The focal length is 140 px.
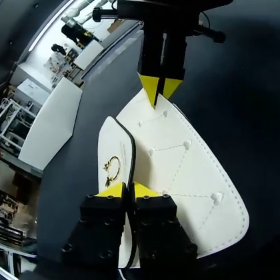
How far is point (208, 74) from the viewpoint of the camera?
0.207 meters

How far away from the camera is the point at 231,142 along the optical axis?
0.141 m

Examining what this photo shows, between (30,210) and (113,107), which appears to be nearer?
(113,107)

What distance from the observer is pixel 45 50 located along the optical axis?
10.865 ft

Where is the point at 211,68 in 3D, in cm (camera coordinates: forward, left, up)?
(20.8, -13.1, 12.6)

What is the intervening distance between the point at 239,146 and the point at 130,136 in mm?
126

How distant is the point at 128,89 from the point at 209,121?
24.8cm

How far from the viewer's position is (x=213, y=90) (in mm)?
188

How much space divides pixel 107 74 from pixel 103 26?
4640mm

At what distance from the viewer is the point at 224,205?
2.79 inches

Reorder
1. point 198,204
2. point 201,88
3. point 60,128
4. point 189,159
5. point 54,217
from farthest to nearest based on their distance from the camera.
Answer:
1. point 60,128
2. point 54,217
3. point 201,88
4. point 189,159
5. point 198,204

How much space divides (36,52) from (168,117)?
5.592m

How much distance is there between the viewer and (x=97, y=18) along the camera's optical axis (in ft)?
0.315

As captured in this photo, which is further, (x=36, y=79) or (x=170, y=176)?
(x=36, y=79)

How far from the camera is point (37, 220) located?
0.374 meters

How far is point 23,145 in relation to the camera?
1.430 ft

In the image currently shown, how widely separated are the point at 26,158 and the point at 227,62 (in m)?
0.768

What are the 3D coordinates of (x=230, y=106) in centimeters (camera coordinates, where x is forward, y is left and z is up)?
(15.9, -12.3, 4.3)

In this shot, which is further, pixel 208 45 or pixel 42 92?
pixel 42 92

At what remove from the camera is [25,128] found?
2.807 m

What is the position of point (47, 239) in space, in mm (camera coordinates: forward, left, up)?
(273, 264, -305)

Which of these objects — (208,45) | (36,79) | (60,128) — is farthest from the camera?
(36,79)

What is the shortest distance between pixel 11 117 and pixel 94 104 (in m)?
3.757
